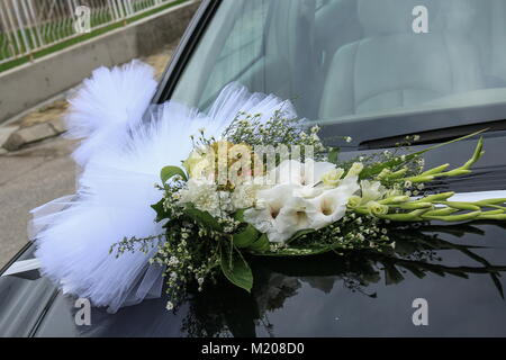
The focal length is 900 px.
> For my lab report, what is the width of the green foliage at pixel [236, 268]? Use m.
0.04 metres.
